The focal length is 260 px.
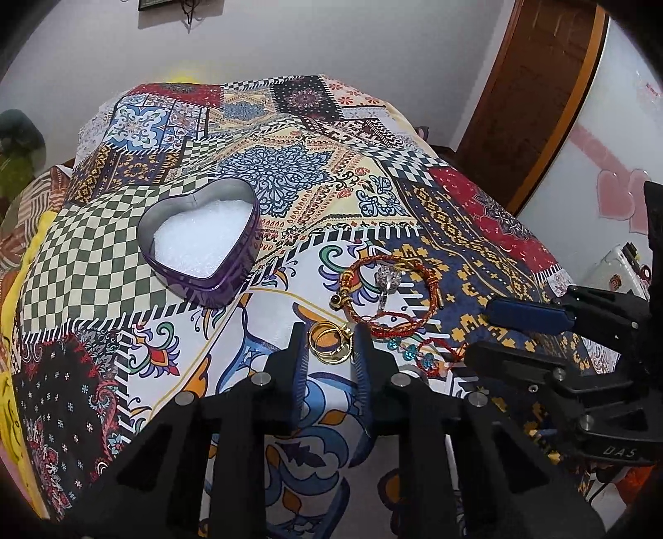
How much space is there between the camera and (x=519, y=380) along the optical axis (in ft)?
0.271

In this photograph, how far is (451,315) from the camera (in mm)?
140

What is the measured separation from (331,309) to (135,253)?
178 mm

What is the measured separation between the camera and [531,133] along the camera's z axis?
1144mm

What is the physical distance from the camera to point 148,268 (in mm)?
169

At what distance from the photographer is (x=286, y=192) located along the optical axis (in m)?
0.230

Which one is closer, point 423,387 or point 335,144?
point 423,387

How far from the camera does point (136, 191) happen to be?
0.228m

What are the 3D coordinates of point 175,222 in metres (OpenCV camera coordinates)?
(-0.126, -0.036, 0.175)

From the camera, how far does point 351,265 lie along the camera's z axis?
0.156m

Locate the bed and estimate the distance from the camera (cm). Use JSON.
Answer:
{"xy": [476, 232], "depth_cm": 24.3}

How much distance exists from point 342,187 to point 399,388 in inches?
7.10

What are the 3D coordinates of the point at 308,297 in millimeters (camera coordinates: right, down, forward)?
(-13, 16, 139)

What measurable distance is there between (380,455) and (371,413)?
0.129 ft

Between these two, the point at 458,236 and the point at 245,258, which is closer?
the point at 245,258

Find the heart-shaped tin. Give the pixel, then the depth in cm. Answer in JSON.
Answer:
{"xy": [198, 244], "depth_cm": 16.1}

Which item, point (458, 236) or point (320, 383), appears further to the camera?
point (458, 236)

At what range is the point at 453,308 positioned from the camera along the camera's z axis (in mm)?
144

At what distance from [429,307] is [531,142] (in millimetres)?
1848
